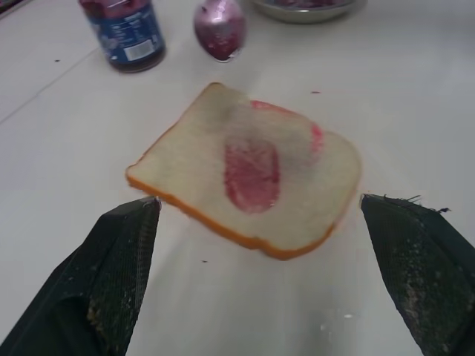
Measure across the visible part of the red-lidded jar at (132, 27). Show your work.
True span: about 5.2 cm
Edge pixels: (98, 39), (155, 20)
Span in pixels = sqrt((155 - 98)^2 + (39 - 20)^2) = 60 px
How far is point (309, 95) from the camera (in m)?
0.24
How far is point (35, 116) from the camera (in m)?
0.25
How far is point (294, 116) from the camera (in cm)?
21.3
